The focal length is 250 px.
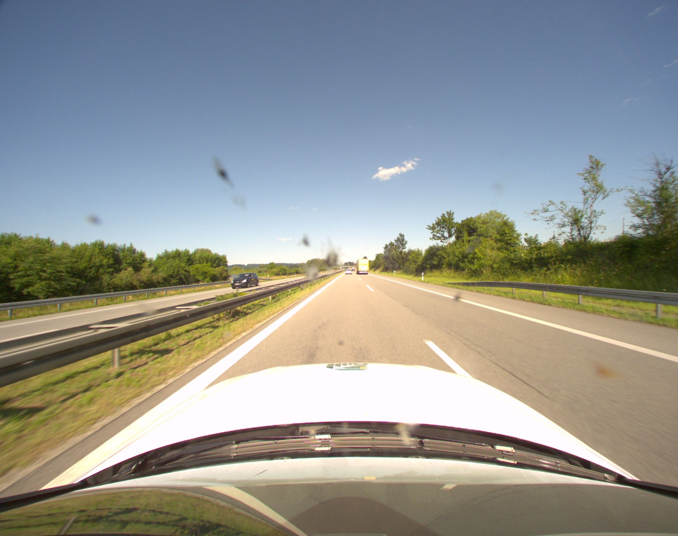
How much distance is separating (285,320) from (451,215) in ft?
107

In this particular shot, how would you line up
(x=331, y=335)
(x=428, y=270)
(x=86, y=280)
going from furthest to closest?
(x=428, y=270) > (x=86, y=280) > (x=331, y=335)

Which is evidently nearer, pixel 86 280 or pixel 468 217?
pixel 86 280

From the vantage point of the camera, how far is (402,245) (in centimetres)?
5918

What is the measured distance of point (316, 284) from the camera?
24163 millimetres

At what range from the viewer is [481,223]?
2201 inches

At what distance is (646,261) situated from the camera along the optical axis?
11299 millimetres

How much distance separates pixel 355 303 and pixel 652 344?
8.45 metres

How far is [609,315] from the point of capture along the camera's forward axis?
25.2 feet

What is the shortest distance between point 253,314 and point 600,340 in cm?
898

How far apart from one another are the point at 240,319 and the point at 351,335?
3.90m

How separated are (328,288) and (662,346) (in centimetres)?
1676

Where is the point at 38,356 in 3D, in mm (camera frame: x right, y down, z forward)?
(-3330, 970, 2764)

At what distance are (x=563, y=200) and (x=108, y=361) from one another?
20.8 m

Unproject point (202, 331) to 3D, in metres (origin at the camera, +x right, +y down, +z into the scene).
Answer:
(-3.54, 1.61, 6.34)

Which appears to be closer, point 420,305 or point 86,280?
point 420,305

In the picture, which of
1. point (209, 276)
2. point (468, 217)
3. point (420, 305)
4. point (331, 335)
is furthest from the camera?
point (468, 217)

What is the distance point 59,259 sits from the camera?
866 inches

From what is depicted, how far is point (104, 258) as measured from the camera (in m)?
27.0

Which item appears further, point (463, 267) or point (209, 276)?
point (209, 276)

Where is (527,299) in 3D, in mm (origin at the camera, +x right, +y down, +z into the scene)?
(8158, 1449, 11241)

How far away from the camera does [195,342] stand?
5.47 m

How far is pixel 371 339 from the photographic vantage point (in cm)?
550
